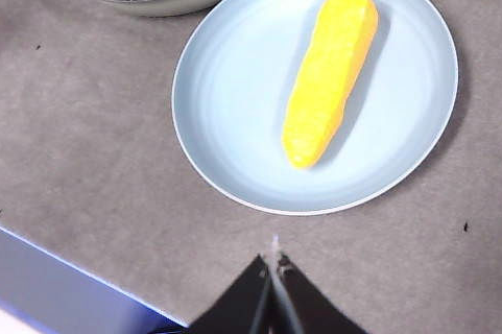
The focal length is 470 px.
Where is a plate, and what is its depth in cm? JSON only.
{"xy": [233, 81], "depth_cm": 36.5}
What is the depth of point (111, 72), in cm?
40.1
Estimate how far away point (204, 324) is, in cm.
9.0
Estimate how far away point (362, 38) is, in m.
0.320
